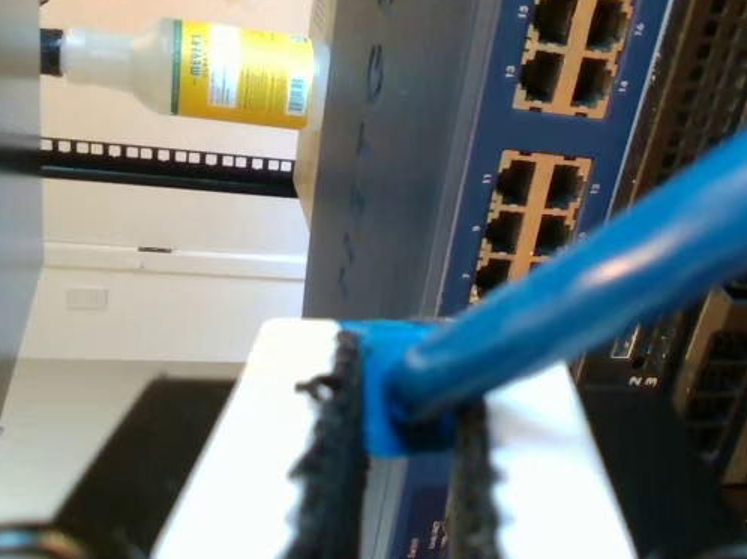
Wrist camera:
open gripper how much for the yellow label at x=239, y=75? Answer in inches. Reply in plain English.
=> The yellow label at x=239, y=75 is approximately 3 inches in width.
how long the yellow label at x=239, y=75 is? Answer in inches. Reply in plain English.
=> The longest visible dimension of the yellow label at x=239, y=75 is 4 inches.
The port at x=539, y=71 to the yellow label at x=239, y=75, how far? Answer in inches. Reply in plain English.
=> The vector from the port at x=539, y=71 to the yellow label at x=239, y=75 has a length of 20 inches.
